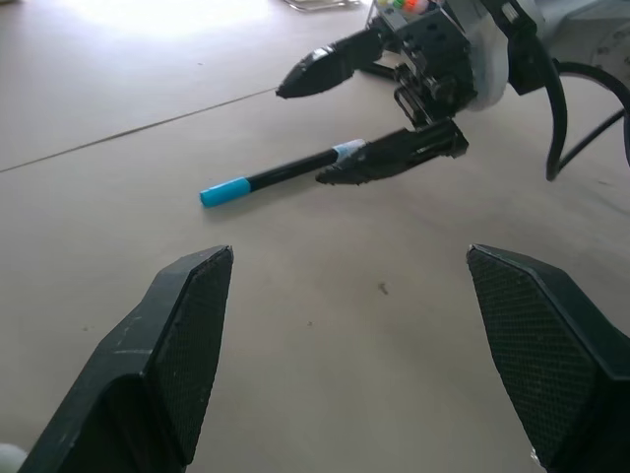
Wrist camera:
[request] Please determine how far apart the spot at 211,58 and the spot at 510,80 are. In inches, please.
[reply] 10.8 in
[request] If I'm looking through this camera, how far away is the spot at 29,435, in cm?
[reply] 15.1 cm
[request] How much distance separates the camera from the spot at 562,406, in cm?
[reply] 6.4 cm
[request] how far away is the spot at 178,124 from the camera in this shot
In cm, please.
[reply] 30.0 cm
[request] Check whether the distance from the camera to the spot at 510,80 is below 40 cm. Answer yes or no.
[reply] yes
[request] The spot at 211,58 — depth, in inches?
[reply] 15.0 in
